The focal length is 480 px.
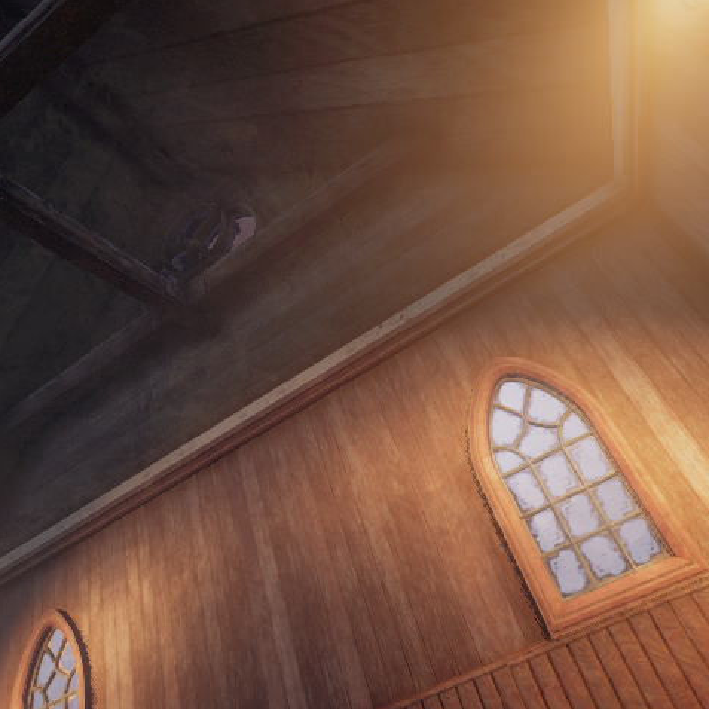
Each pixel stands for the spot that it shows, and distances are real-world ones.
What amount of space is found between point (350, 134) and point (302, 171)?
1.34 meters

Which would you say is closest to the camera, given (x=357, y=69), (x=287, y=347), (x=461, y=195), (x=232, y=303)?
(x=357, y=69)

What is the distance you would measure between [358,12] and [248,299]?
3432 millimetres

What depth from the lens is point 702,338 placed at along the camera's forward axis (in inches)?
141

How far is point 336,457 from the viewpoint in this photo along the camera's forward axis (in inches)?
190

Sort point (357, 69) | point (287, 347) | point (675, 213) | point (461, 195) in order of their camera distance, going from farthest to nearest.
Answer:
point (287, 347), point (461, 195), point (357, 69), point (675, 213)

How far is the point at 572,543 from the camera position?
3451 millimetres

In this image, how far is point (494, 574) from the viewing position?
3.64m

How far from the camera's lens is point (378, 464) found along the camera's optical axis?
456 centimetres

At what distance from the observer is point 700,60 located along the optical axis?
2721 millimetres

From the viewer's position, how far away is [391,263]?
18.3 ft

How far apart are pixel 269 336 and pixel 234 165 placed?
316 cm

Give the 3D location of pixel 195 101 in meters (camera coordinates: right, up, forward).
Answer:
(-1.98, 3.19, 6.56)

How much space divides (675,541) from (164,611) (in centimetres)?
497

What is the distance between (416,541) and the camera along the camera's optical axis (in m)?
4.06

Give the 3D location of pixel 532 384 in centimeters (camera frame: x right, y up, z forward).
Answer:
(161, -27, 412)

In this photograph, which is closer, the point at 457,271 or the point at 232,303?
the point at 457,271

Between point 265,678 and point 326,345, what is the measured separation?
3371 millimetres

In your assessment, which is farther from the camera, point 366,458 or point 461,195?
point 461,195

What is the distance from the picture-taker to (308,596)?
14.3 feet

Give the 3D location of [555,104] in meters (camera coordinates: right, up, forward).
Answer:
(1.82, 2.24, 4.30)

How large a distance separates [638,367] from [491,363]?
1224 millimetres

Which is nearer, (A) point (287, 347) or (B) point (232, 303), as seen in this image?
(A) point (287, 347)
